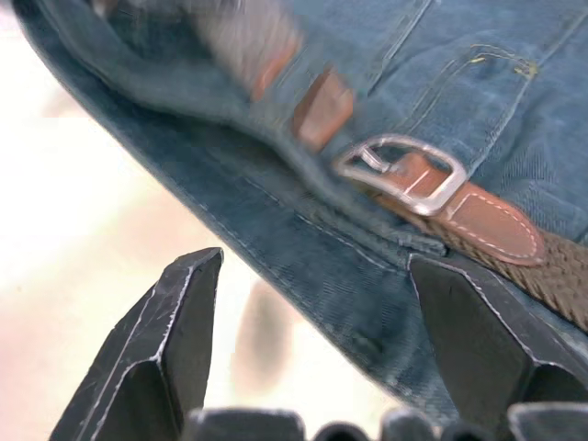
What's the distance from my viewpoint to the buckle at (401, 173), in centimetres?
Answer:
12.7
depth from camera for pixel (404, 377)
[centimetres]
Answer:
10.8
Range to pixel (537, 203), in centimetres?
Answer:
13.6
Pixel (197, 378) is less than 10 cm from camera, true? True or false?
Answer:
True.
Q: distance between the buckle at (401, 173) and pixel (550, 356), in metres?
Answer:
0.079
